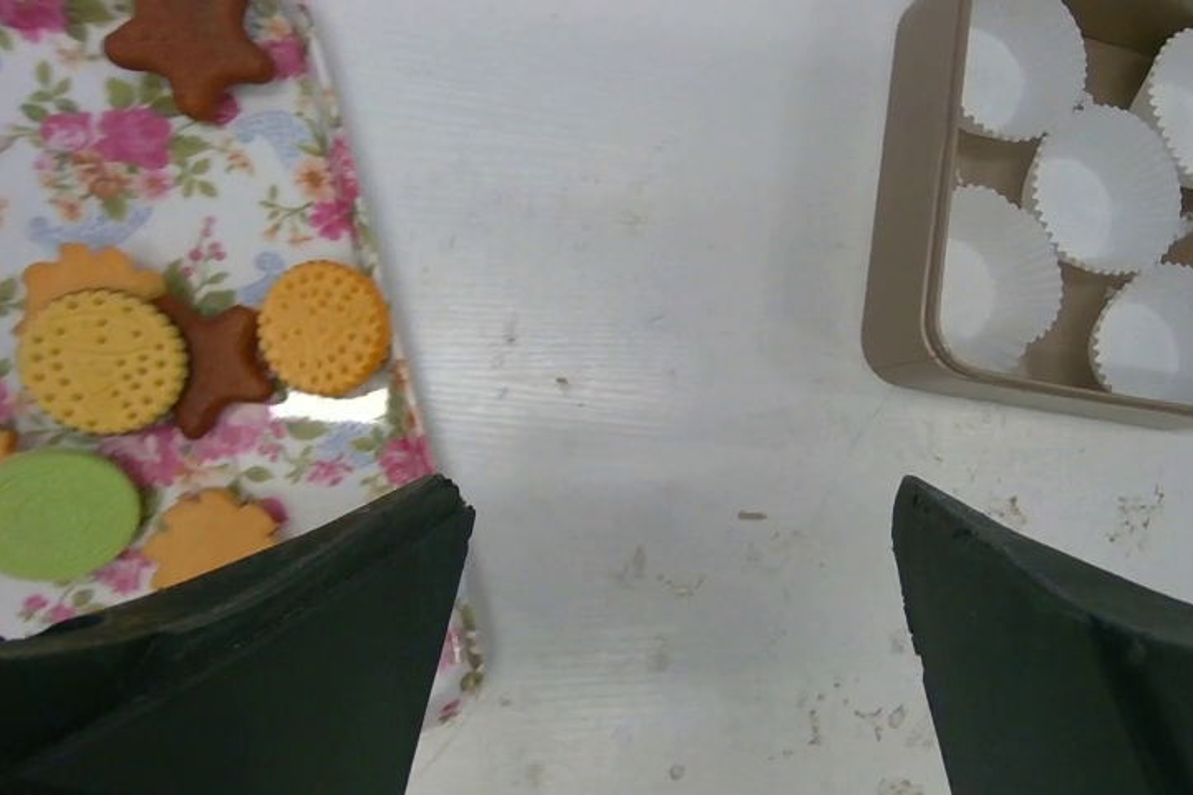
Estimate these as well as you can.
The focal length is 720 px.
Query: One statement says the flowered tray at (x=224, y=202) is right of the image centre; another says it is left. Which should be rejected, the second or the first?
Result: The first.
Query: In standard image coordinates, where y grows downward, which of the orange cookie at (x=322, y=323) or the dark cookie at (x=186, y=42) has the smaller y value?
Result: The dark cookie.
